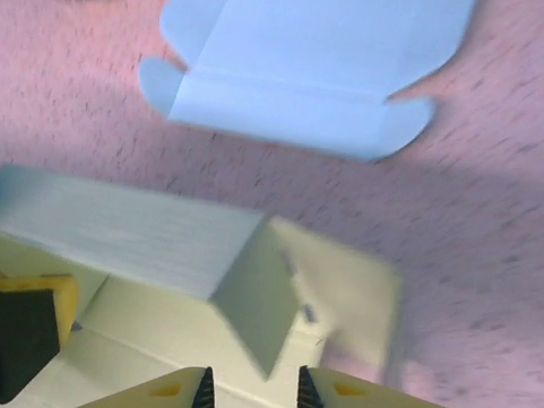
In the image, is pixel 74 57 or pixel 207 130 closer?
pixel 207 130

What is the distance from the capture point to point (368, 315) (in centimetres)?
16.8

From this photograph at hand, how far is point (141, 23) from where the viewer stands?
0.363m

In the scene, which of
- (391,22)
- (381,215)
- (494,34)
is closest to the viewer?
(381,215)

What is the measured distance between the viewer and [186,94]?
1.038 feet

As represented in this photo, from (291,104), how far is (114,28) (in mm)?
186

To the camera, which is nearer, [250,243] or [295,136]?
[250,243]

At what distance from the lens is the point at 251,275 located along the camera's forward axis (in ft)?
0.453

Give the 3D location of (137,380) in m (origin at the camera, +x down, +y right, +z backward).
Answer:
(0.101, -0.077, -0.245)

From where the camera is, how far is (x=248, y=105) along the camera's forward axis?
0.975 ft

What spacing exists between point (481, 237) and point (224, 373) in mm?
151

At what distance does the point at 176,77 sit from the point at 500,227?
22.9cm

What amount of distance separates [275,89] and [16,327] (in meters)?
0.205

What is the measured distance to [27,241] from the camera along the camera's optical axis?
6.24 inches

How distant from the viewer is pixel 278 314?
15.3 cm

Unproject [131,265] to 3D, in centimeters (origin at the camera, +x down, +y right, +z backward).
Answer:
(1.9, -4.5, -13.8)

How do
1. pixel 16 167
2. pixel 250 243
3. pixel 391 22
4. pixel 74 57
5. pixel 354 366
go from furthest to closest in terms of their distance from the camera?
pixel 74 57, pixel 391 22, pixel 354 366, pixel 16 167, pixel 250 243

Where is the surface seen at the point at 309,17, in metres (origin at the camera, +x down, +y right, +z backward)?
(-0.128, 0.025, -0.311)

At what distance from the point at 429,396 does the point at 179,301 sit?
142 mm

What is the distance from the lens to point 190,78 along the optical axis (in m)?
0.320

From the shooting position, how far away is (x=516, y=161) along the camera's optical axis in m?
0.237

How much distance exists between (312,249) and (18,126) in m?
0.322

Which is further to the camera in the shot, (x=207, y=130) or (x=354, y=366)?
(x=207, y=130)
